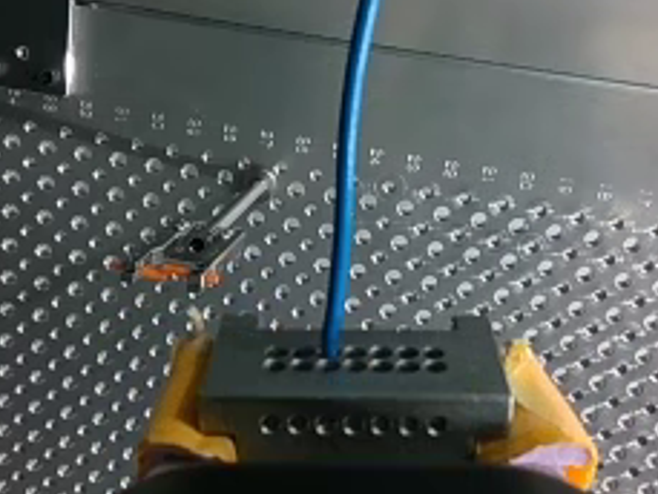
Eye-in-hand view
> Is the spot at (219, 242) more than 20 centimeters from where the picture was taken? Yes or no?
Yes
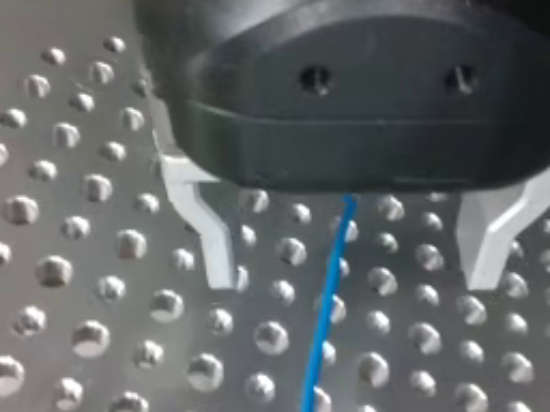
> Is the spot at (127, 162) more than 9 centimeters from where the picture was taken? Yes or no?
Yes
